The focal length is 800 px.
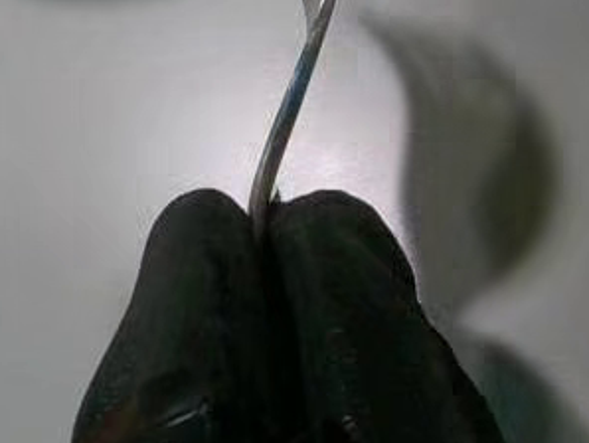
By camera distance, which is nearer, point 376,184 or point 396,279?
point 396,279

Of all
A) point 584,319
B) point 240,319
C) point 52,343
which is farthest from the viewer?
point 52,343

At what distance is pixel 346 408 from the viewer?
6.4cm

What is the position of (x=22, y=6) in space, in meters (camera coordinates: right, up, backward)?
(-0.069, 0.054, -0.193)

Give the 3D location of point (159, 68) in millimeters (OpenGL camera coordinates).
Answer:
(-28, 32, -162)

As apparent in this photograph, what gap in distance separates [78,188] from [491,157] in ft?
0.273

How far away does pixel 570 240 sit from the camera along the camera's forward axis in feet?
0.379

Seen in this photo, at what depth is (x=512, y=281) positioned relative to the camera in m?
0.117

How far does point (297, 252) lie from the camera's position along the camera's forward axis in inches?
3.20

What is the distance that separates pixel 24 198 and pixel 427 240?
0.295ft

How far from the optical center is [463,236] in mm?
122

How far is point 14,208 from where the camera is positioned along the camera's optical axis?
16.8 cm

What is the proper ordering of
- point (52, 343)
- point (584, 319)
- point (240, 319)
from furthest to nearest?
point (52, 343)
point (584, 319)
point (240, 319)

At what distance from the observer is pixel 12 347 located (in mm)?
155

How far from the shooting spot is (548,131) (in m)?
0.122

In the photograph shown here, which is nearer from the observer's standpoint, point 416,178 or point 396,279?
point 396,279

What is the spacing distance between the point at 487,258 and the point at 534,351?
1.5 centimetres

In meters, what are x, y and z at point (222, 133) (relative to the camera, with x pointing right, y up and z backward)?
(-0.014, 0.016, -0.149)

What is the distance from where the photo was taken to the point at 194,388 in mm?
63

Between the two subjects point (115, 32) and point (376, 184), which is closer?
point (376, 184)

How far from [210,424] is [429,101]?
84mm
